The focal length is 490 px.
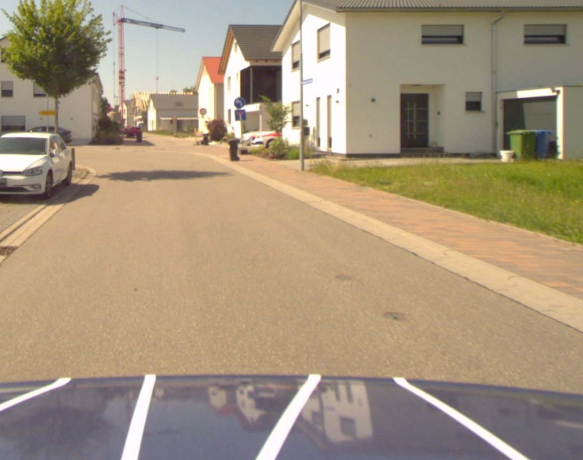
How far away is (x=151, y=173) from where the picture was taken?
17.0 meters

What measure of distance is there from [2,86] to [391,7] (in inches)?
1200

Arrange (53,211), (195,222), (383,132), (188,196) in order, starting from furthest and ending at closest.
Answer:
1. (383,132)
2. (188,196)
3. (53,211)
4. (195,222)

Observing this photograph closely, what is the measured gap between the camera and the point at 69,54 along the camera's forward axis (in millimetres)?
13379

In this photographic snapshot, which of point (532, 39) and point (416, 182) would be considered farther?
point (532, 39)

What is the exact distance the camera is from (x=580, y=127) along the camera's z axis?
61.2ft

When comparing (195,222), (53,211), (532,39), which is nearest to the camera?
(195,222)

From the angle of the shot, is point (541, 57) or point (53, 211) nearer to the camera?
point (53, 211)

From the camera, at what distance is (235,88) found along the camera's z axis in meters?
39.7

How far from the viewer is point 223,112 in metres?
49.0

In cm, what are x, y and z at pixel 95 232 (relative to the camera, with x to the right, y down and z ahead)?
(-312, 13, 748)

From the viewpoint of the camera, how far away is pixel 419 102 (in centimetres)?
2129

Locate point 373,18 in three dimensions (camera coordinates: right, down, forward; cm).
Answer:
(308, -805, 1907)

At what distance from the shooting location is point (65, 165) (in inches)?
452

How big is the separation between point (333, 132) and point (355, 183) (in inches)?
306

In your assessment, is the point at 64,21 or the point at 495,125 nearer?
the point at 64,21

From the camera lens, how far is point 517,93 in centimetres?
2121

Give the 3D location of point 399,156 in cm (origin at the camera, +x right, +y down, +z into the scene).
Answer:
(387, -289, 2045)

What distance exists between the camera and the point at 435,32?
19975mm

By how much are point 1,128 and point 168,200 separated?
31.9 meters

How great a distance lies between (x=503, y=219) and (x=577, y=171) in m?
9.00

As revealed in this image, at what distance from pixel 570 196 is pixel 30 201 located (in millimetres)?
13719

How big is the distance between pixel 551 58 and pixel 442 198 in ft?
44.4
